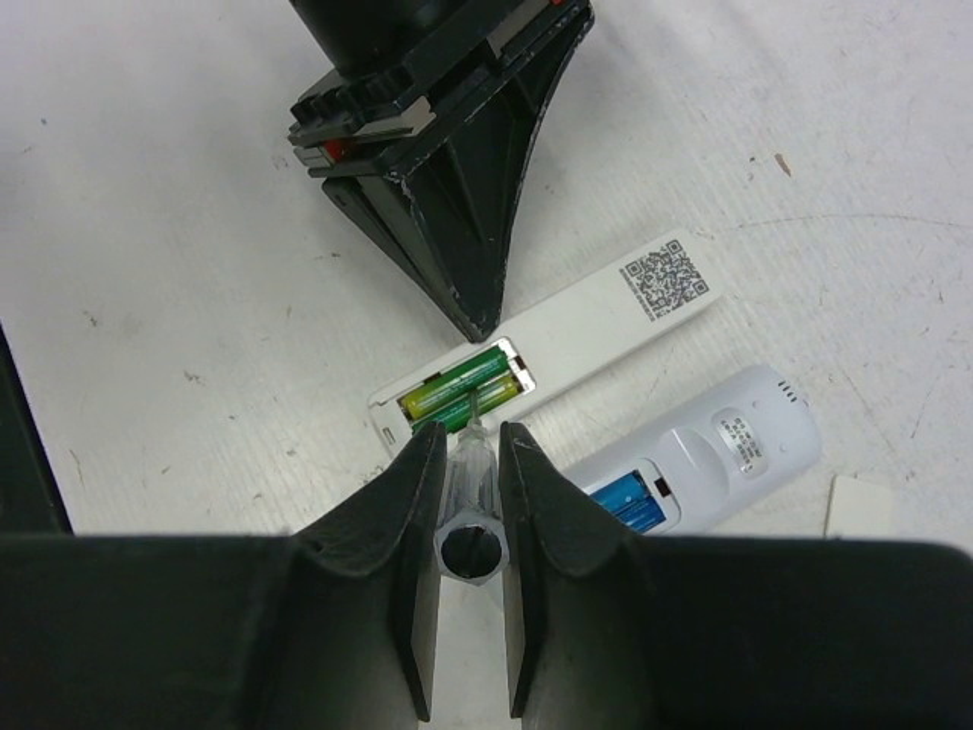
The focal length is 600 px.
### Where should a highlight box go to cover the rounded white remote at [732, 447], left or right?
Right.

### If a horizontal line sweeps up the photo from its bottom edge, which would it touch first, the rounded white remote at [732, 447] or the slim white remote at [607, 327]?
The rounded white remote.

